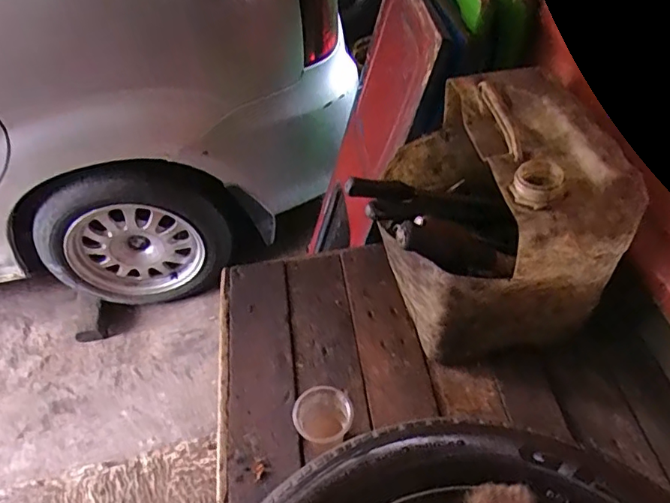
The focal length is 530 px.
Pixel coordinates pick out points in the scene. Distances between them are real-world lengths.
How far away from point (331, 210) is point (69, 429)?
1.00m

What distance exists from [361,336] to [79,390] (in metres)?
1.18

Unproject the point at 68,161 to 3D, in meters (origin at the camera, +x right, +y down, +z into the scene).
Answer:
(-0.711, -0.239, 1.413)

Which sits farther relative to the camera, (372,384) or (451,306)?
(372,384)

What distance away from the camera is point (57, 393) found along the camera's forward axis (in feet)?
5.30

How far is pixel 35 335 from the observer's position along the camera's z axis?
1.74 m

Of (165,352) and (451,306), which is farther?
(165,352)

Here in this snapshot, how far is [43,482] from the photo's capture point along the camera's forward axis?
4.300 ft

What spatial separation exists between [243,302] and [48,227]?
0.90m

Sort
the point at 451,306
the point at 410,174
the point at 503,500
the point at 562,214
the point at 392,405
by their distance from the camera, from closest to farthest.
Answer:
the point at 503,500, the point at 562,214, the point at 451,306, the point at 392,405, the point at 410,174

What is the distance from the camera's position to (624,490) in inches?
19.37

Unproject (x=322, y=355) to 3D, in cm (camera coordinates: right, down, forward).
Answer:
(-1.8, 15.9, 80.8)

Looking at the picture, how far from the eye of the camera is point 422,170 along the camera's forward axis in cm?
85.5

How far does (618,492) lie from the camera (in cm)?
49.2

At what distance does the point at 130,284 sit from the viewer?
1741 millimetres

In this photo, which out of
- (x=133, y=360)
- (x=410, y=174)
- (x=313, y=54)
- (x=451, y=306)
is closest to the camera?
(x=451, y=306)

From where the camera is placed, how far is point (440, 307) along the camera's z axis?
0.68 meters

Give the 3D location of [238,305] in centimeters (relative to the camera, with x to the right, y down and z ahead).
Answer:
(-15.8, 8.9, 86.9)

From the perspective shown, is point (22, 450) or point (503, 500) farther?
point (22, 450)

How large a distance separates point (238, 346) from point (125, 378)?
3.164 feet

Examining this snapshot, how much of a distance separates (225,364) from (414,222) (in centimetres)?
36.2

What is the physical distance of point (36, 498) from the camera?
4.245ft

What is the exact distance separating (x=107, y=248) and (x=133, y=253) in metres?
0.08
